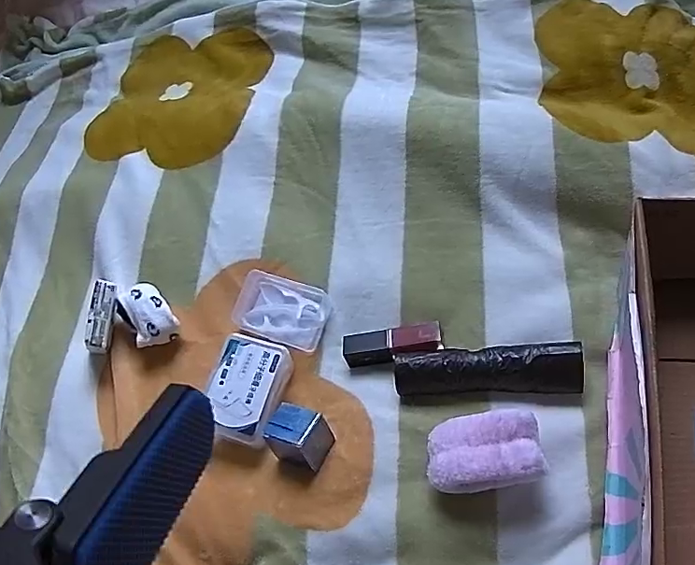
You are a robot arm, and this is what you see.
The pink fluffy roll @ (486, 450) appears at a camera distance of 36 centimeters.
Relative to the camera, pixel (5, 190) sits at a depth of 58 centimeters.
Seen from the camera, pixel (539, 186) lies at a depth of 49 centimeters.
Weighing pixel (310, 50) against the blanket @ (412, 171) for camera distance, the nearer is the blanket @ (412, 171).
